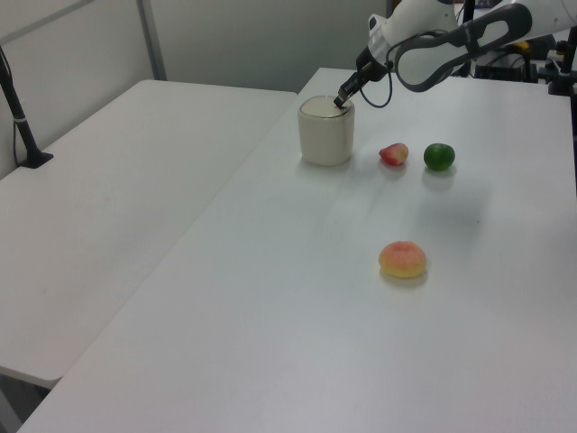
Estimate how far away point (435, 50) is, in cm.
101.1
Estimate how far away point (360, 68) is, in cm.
121.9
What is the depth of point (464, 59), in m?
0.99
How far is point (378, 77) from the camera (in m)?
1.22
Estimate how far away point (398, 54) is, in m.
1.07
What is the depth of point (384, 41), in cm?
114.5
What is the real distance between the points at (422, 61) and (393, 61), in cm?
15.3
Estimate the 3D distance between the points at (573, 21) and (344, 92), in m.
0.48
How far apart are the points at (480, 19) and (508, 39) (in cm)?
6.2
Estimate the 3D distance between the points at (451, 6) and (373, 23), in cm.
18.8
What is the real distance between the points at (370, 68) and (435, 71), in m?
0.21
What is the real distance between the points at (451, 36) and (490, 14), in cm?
7.4
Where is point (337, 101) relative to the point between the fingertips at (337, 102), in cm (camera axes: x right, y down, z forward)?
-0.1, 0.1, -1.6
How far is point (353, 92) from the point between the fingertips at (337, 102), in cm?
7.0
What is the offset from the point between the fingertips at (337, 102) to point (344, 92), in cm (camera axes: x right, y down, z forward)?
0.8, -0.3, -9.3
